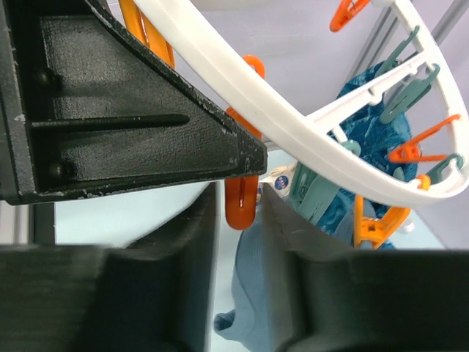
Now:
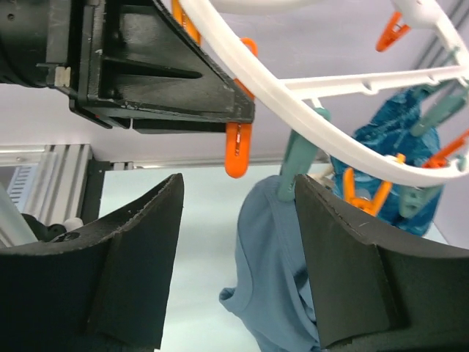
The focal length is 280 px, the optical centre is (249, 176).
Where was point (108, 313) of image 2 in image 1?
on the gripper
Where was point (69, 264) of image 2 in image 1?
on the gripper
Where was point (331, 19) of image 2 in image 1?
out of view
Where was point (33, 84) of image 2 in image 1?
moved
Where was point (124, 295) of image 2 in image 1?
on the gripper
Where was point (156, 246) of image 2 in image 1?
on the gripper
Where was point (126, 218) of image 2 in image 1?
on the gripper
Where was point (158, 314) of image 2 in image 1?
on the gripper
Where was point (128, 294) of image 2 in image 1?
on the gripper
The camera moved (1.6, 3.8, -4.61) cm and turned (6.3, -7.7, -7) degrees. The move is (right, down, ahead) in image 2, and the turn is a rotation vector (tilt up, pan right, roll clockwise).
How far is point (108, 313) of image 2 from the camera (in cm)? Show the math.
In image 1: it moves with the camera, so can't triangulate
Depth ≈ 7.0 cm
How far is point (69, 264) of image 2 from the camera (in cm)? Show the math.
In image 1: it moves with the camera, so can't triangulate
Depth ≈ 5.2 cm
